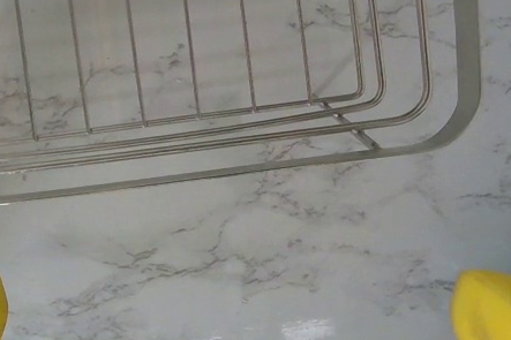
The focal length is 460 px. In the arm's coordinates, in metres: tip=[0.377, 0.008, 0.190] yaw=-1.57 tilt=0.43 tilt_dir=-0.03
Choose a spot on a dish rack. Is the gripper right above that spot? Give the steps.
Dish rack: at (94, 170)
Where the gripper would land: (225, 177)
Gap right in the picture: about -0.078 m
Gap up in the picture: about 0.004 m
Picture right, in the arm's axes = (cos(yaw), sin(yaw)) = (cos(-1.57), sin(-1.57)) = (0.001, -1.000)
Picture up, in the arm's axes = (-sin(yaw), cos(yaw)) = (1.000, 0.001)
Move = gap right * picture right + gap up * picture up = -0.078 * (0.001, -1.000) + 0.004 * (1.000, 0.001) = (0.004, 0.078) m
Goal = tip + move = (0.377, 0.008) + (0.004, 0.078) = (0.381, 0.086) m
Length of the move = sqrt(0.004^2 + 0.078^2) = 0.078 m
Lined up (within 0.02 m)? 0.078 >= 0.02, so no
